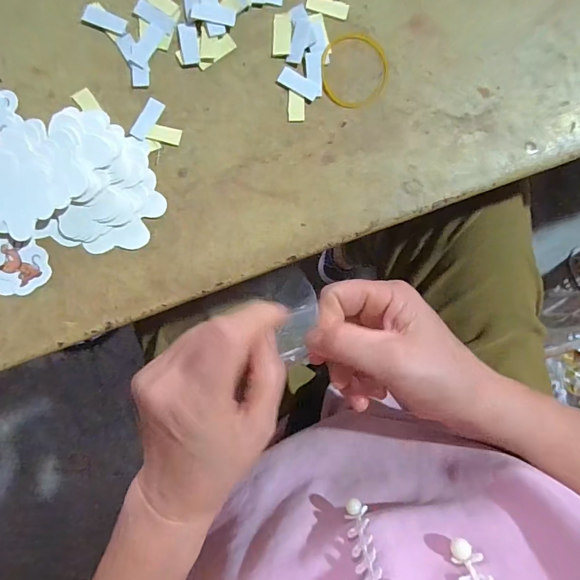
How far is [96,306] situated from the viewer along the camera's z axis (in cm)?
25.9

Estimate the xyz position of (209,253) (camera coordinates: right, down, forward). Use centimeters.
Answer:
(-5.4, -2.5, 26.1)

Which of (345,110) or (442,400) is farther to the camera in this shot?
(345,110)

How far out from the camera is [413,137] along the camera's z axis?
0.863ft

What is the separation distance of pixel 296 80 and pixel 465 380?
21.6 cm

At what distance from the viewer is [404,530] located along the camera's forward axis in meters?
0.224

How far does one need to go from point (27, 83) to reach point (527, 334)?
1.539 ft

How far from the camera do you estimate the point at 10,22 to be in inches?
10.17

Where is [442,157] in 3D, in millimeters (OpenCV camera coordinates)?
(102, -89, 261)

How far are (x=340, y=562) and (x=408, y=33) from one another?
0.331 meters

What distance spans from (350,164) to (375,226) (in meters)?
0.045

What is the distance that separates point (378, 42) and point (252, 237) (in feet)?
0.511

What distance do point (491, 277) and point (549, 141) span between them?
0.493 ft

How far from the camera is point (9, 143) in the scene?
251mm

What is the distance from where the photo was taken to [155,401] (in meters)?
0.198

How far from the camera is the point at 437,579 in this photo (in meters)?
0.199

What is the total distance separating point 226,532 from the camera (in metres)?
0.278

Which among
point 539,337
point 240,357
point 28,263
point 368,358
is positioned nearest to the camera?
point 240,357

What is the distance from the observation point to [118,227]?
0.850ft

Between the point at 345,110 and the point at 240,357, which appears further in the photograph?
the point at 345,110

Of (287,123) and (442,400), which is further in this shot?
(287,123)

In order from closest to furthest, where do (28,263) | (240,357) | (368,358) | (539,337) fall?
(240,357), (368,358), (28,263), (539,337)

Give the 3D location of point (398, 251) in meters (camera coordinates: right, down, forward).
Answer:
(0.122, -0.043, 0.438)
